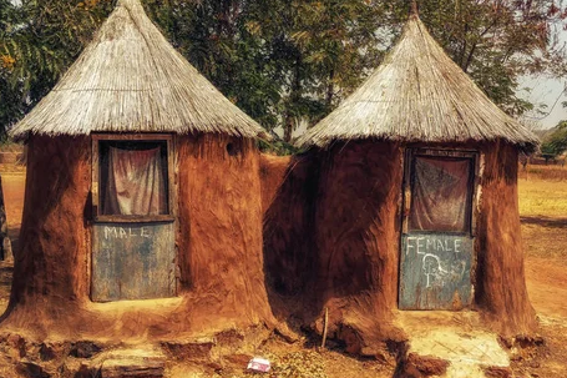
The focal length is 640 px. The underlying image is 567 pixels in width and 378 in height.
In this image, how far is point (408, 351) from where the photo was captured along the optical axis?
23.1 feet

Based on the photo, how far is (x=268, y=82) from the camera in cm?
1204

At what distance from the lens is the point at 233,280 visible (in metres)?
7.44

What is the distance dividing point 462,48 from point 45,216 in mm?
12899

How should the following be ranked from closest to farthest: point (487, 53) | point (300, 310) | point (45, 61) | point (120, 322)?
point (120, 322) → point (300, 310) → point (45, 61) → point (487, 53)

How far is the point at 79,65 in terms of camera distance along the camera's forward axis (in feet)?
24.3

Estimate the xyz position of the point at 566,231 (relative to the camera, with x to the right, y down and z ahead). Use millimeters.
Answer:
(8230, 1239, 18826)

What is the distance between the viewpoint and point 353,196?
772cm

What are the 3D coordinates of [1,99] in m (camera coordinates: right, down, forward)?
(-4.53, -1.45, 10.08)

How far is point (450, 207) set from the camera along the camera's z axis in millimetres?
7812

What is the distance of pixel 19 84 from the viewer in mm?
10632

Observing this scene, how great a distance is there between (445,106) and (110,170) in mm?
3945

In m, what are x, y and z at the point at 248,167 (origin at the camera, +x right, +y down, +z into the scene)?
(-0.42, -0.26, 7.70)

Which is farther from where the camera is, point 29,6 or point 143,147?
point 29,6

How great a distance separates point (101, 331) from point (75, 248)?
950 millimetres

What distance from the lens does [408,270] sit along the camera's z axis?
771cm

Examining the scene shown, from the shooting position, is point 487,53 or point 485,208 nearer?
point 485,208

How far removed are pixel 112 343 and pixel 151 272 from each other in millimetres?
895

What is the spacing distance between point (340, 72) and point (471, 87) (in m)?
4.37

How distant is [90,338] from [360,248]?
129 inches

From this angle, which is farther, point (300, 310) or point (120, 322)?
point (300, 310)

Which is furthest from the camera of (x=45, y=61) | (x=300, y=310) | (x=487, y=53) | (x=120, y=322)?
(x=487, y=53)

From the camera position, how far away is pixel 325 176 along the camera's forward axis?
8.10 meters
